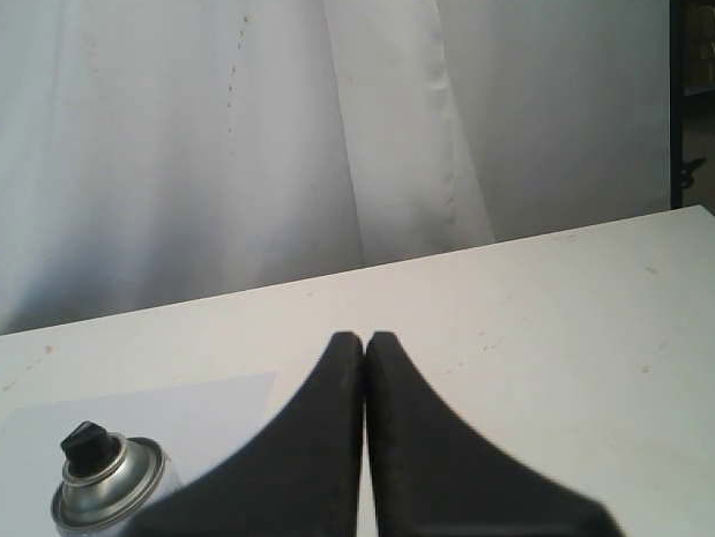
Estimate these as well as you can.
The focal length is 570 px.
Input: How much distance lies between the point at (x=649, y=19) and the point at (x=667, y=410), point to point?
A) 20.4 in
B) 13.2 in
Output: A
Input: Would you say the point at (x=278, y=121) sits under 64 in away from the camera?
A) No
B) Yes
Output: B
Input: Estimate depth: the point at (x=168, y=465).
A) 12.2 in
B) 24.1 in
Output: A
Input: From the camera, how far is the point at (x=370, y=250)?
A) 31.0 in
B) 14.2 in
Output: A
Input: How far is the point at (x=278, y=121) located from the point at (x=151, y=185)?
A) 7.9 in
B) 15.8 in
Output: A
Input: Is the point at (x=667, y=410) nearer the camera than the point at (x=76, y=149) is?
A) Yes
B) No
Output: A
Input: How far into the scene is the point at (x=649, y=19), counting from the camera?
A) 27.7 in
B) 87.5 in
C) 155.6 in
D) 49.3 in
Output: A
Input: Tell me the distance from the camera to the point at (x=151, y=185).
A) 15.3 in
B) 60.6 in
C) 30.5 in
D) 7.7 in
Output: C
